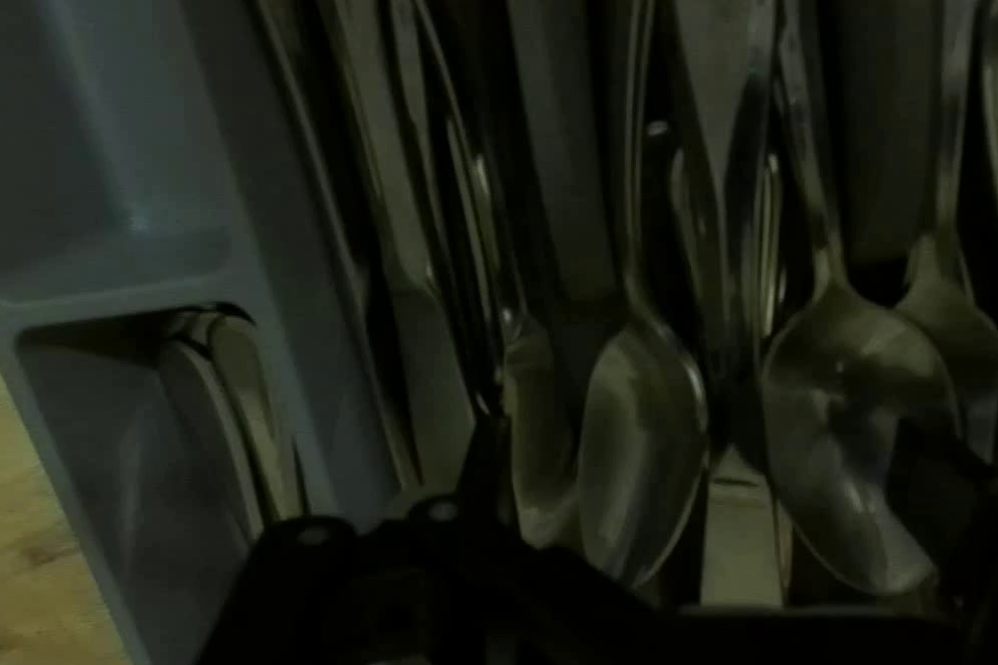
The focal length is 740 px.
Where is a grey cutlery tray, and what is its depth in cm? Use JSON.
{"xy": [109, 174], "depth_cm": 18.9}
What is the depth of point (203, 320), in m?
0.19
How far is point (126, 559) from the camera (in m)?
0.19
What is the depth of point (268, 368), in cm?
15.8
